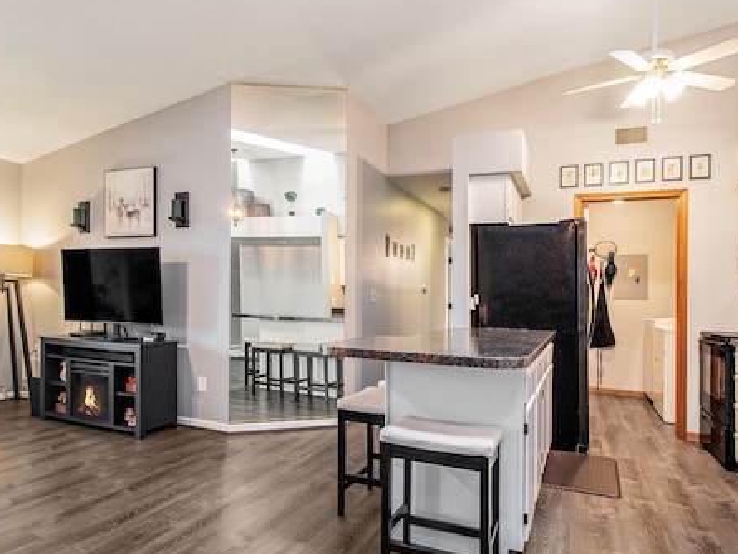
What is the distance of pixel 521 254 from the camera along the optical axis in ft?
12.5

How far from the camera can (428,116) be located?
18.1 feet

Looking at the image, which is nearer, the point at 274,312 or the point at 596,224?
the point at 274,312

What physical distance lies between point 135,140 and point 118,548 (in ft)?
12.3

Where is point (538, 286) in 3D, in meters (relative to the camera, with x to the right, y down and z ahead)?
(1.21, 0.07, 3.76)

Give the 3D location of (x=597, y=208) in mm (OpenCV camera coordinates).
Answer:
(2783, -824, 6473)

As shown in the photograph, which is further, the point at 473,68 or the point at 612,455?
the point at 473,68

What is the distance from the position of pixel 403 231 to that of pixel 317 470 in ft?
12.0

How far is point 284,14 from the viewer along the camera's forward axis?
3445 millimetres

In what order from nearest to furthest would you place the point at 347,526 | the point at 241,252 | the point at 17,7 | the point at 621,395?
the point at 347,526 < the point at 17,7 < the point at 241,252 < the point at 621,395

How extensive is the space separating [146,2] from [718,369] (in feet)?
14.6

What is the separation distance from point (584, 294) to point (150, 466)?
10.4ft

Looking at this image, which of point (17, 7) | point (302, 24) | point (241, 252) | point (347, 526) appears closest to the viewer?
point (347, 526)

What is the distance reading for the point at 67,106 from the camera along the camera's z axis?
14.4 ft

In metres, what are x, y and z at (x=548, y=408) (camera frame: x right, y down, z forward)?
(1.08, 0.80, 3.12)

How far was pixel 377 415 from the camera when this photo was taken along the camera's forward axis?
262 centimetres

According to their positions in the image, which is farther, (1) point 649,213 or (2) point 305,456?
(1) point 649,213

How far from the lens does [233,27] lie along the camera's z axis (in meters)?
3.51

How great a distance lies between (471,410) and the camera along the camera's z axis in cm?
218

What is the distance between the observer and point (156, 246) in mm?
4607

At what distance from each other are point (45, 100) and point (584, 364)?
15.3ft

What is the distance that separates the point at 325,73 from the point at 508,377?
319 centimetres

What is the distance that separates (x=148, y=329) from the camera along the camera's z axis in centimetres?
469
